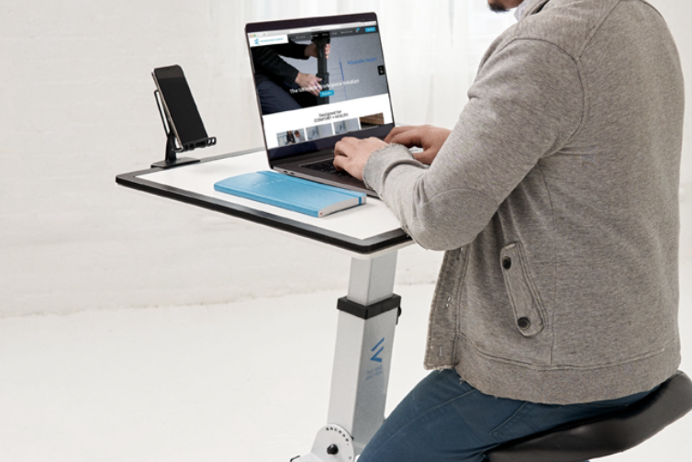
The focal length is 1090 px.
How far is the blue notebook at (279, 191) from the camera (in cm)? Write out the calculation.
Edges: (214, 186), (363, 200)
Physical span across the view ≈ 25.1 cm
Span in pixels = sqrt((363 - 214)^2 + (200 - 186)^2) = 150 px
Depth = focal length * physical span / span in pixels = 1090 * 25.1 / 150 = 182.4 cm
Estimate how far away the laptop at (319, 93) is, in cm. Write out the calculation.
Edges: (371, 12), (371, 196)
Physical span across the view ≈ 33.4 cm
Span in pixels = 196 - 12 = 184 px
Depth = focal length * physical span / span in pixels = 1090 * 33.4 / 184 = 197.9 cm
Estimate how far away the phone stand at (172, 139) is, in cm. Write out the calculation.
Edges: (157, 90), (157, 166)
Physical span across the view ≈ 14.6 cm
Span in pixels = 166 - 90 = 76 px
Depth = focal length * physical span / span in pixels = 1090 * 14.6 / 76 = 209.4 cm
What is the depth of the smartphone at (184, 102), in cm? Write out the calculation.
Edges: (165, 66), (199, 147)
Physical span across the view ≈ 17.1 cm
Span in pixels = sqrt((199 - 165)^2 + (147 - 66)^2) = 88 px
Depth = focal length * physical span / span in pixels = 1090 * 17.1 / 88 = 211.8 cm
